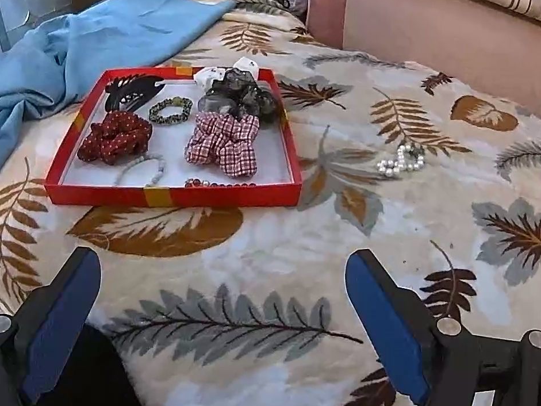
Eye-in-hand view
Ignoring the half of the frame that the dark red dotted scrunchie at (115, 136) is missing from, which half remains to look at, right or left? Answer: left
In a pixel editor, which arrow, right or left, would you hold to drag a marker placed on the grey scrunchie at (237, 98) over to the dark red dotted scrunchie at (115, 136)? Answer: left
